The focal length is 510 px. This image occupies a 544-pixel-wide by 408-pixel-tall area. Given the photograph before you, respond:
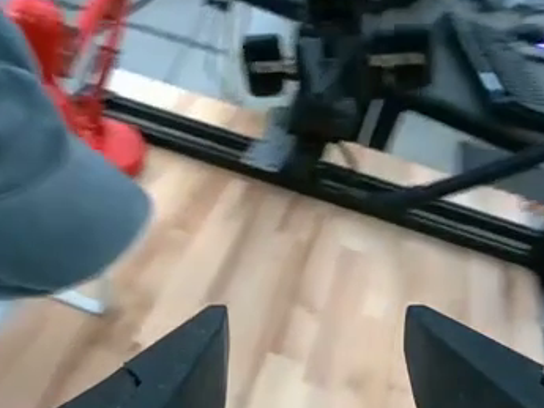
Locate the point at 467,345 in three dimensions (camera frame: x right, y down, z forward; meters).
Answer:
(0.032, 0.023, 0.083)

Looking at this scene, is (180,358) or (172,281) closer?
(180,358)

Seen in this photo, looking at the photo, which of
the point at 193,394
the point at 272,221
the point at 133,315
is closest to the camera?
the point at 193,394

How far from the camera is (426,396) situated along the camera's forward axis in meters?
0.091

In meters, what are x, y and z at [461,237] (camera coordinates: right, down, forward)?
(0.275, 0.049, 0.739)

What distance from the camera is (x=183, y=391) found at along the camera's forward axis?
0.071 meters

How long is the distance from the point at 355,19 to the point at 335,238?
0.937 feet

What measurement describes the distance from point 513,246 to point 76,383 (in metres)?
0.605

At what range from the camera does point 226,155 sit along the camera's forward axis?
759 mm

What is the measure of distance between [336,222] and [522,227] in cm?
27.3

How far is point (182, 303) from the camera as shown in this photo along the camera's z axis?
0.566m

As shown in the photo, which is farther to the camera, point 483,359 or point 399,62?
point 399,62

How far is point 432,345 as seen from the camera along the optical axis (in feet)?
0.287

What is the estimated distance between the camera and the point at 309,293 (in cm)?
61.9

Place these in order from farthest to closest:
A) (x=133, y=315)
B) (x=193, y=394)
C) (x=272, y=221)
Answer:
1. (x=272, y=221)
2. (x=133, y=315)
3. (x=193, y=394)

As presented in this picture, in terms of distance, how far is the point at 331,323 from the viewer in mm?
591

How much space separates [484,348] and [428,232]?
0.703 meters

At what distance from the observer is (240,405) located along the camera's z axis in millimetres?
484

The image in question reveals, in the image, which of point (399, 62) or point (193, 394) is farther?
point (399, 62)

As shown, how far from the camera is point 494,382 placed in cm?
6.9

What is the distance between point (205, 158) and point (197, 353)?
69.7cm

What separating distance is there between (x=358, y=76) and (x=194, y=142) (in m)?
0.287

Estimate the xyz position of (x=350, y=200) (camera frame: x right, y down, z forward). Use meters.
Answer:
(0.115, -0.004, 0.753)
